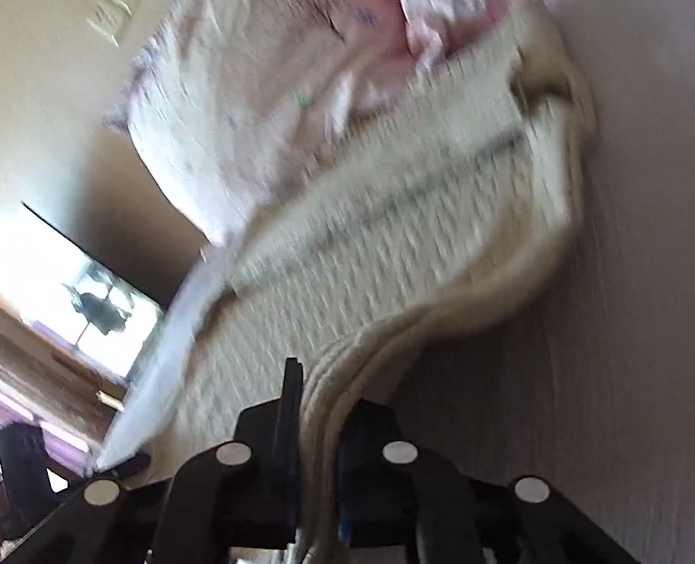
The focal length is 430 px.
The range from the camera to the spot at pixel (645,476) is 9.4 centimeters.
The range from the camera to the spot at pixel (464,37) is 41.3 centimeters.
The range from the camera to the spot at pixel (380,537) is 6.8 centimeters.
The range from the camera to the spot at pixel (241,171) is 61.3 centimeters.
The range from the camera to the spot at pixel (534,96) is 22.1 centimeters.
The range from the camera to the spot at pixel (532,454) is 13.6 centimeters.
